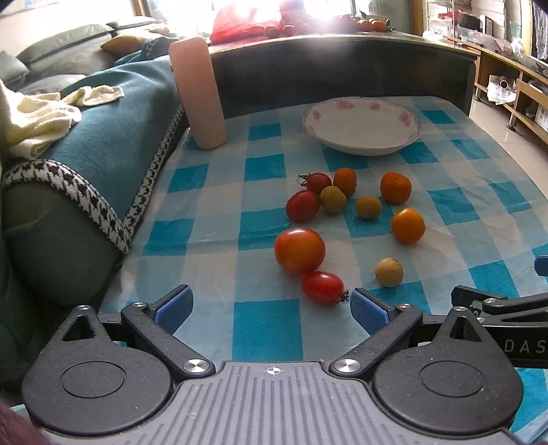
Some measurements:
A box must be placed so both the red cherry tomato located at 324,288 and the tall peach ribbed cup are to its left in the image. Which one should it sit just beside, the red cherry tomato located at 324,288 or the tall peach ribbed cup?
Options: the red cherry tomato | the tall peach ribbed cup

the red cherry tomato

Would the lens need a shorter focus distance for the red cherry tomato located at 324,288 than for the tall peach ribbed cup?
Options: no | yes

yes

Is pulling the tall peach ribbed cup to the right in the photo a way to move it away from the red cherry tomato located at 324,288?
Options: yes | no

no

Someone says the tall peach ribbed cup is nearer to the camera than the red cherry tomato located at 324,288. Are they right?
Options: yes | no

no

